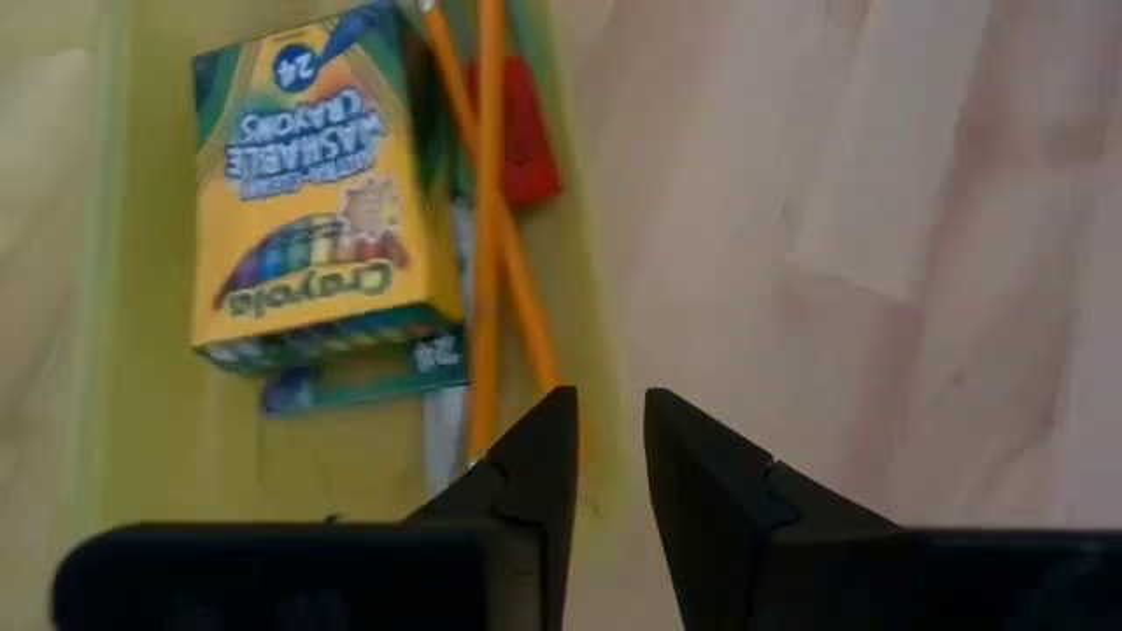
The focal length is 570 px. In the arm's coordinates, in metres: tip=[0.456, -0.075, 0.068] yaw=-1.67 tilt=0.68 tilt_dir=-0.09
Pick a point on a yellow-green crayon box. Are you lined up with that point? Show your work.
Yellow-green crayon box: at (325, 265)
Going straight down, the gripper lands at: (601, 455)
Gap right in the picture ≈ -0.076 m
Gap up in the picture ≈ 0.048 m
Picture right, in the arm's axes = (cos(yaw), sin(yaw)) = (cos(-1.67), sin(-1.67)) = (-0.099, -0.995)
Picture up, in the arm's axes = (-sin(yaw), cos(yaw)) = (0.995, -0.099)
Move = gap right * picture right + gap up * picture up = -0.076 * (-0.099, -0.995) + 0.048 * (0.995, -0.099) = (0.055, 0.071) m
Goal = tip + move = (0.456, -0.075) + (0.055, 0.071) = (0.511, -0.004) m
Distance to move = sqrt(0.055^2 + 0.071^2) = 0.090 m
Lined up (within 0.02 m)? 0.090 >= 0.02, so no
